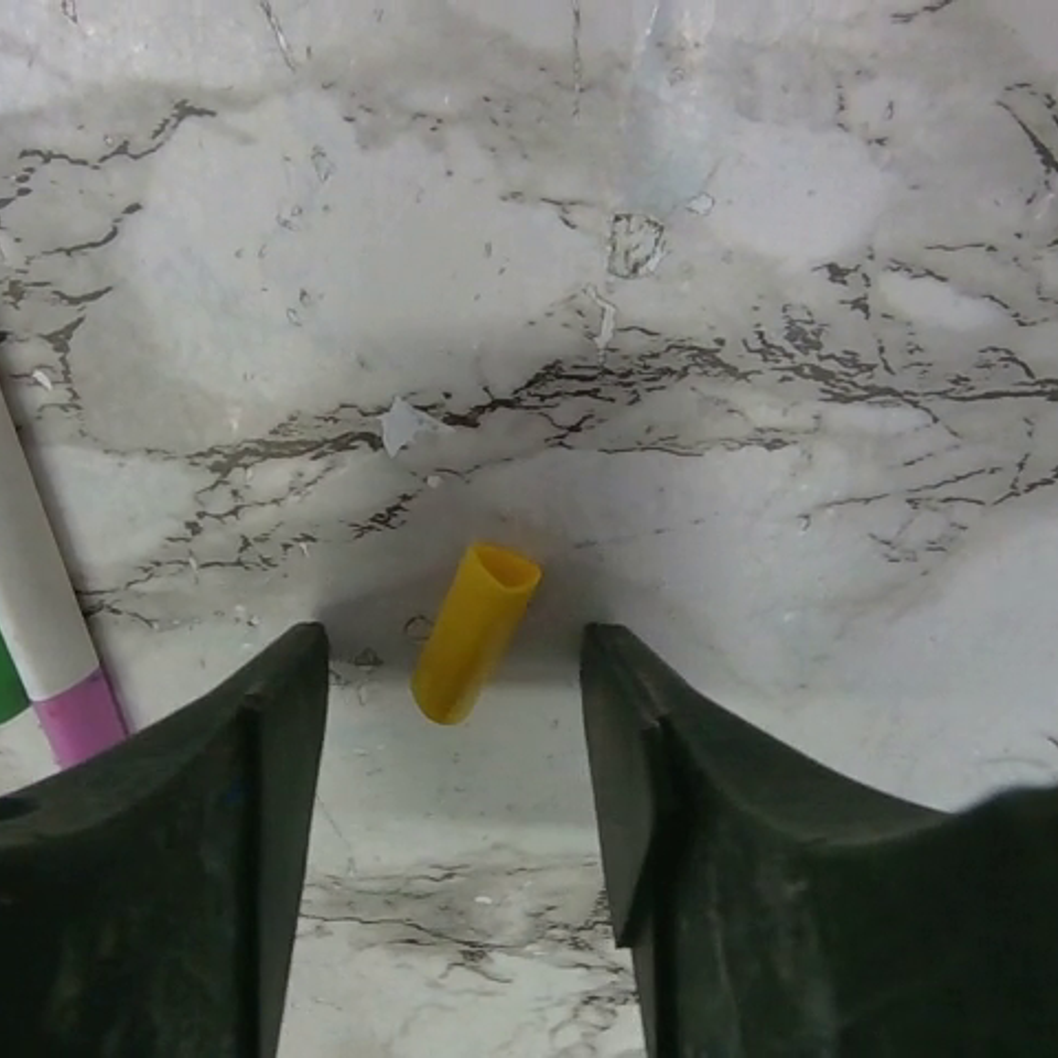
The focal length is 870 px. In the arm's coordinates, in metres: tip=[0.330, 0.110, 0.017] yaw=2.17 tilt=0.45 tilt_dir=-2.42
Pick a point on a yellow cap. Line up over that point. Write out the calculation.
Yellow cap: at (494, 585)
Where the gripper would land: (455, 639)
Gap right in the image ≈ 0.007 m
Gap up in the image ≈ 0.015 m
Image right, in the arm's axes = (cos(yaw), sin(yaw)) = (cos(2.17), sin(2.17)) = (-0.564, 0.826)
Image up, in the arm's axes = (-sin(yaw), cos(yaw)) = (-0.826, -0.564)
Move = gap right × image right + gap up × image up = 0.007 × (-0.564, 0.826) + 0.015 × (-0.826, -0.564) = (-0.016, -0.003) m
New position = tip + move = (0.330, 0.110) + (-0.016, -0.003) = (0.314, 0.107) m
Length of the move = √((-0.016)² + (-0.003)²) = 0.016 m
Lined up before moving (within 0.02 m)? 0.016 < 0.02, so yes
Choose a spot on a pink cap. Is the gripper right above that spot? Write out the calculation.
Pink cap: at (82, 721)
Where the gripper would land: (455, 639)
Gap right in the image ≈ -0.066 m
Gap up in the image ≈ -0.015 m
Image right, in the arm's axes = (cos(yaw), sin(yaw)) = (cos(2.17), sin(2.17)) = (-0.564, 0.826)
Image up, in the arm's axes = (-sin(yaw), cos(yaw)) = (-0.826, -0.564)
Move = gap right × image right + gap up × image up = -0.066 × (-0.564, 0.826) + (-0.015) × (-0.826, -0.564) = (0.050, -0.046) m
New position = tip + move = (0.330, 0.110) + (0.050, -0.046) = (0.380, 0.064) m
Length of the move = √(0.050² + (-0.046)²) = 0.068 m
Lined up (within 0.02 m)? 0.068 ≥ 0.02, so no
